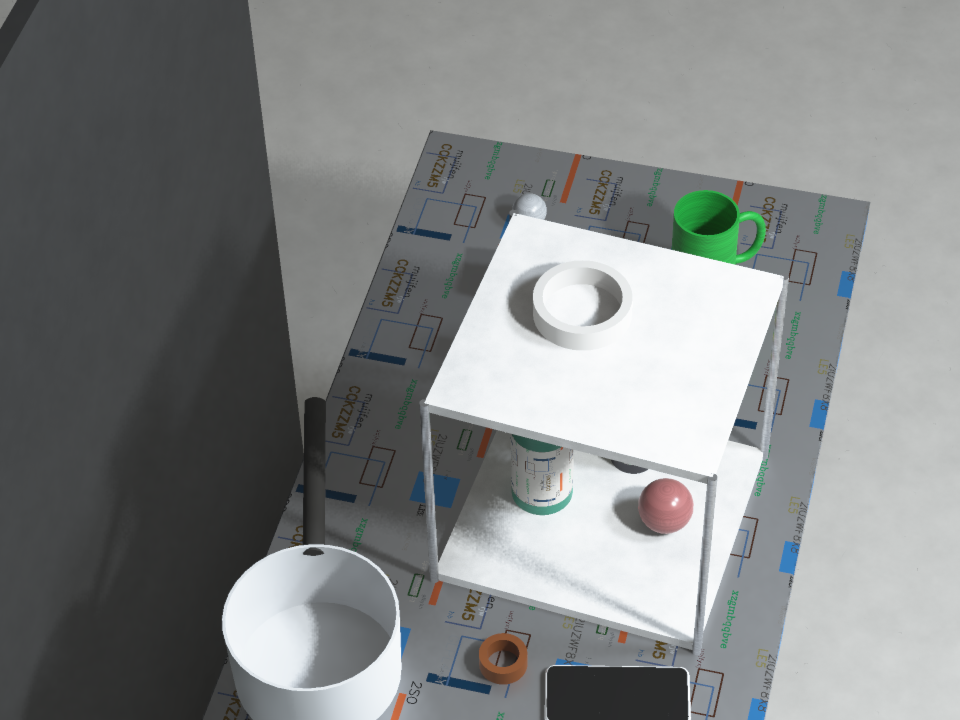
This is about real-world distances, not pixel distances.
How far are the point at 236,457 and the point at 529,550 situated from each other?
2.486ft

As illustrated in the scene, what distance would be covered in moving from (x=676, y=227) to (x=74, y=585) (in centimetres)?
75.8

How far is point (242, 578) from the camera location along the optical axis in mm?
2261

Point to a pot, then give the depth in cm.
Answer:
(314, 618), 233.9 cm

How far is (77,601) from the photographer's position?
99.31 inches

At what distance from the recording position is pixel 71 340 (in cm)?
236.2

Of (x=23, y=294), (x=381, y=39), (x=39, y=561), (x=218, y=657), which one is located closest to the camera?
(x=23, y=294)

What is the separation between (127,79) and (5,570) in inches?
20.26

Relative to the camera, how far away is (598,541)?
238.4 cm

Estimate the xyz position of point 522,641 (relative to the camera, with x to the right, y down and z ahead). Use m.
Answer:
(0.042, 0.278, 2.298)

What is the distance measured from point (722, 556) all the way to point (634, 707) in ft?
0.660

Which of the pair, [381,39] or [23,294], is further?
[381,39]

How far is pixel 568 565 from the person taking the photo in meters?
2.365

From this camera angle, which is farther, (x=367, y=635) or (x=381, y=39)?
(x=381, y=39)

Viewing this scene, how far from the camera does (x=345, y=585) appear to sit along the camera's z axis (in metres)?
2.323

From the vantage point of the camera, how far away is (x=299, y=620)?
2337mm

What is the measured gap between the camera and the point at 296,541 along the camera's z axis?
2.407 metres

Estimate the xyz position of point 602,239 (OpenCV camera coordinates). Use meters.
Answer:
(0.121, -0.119, 2.293)
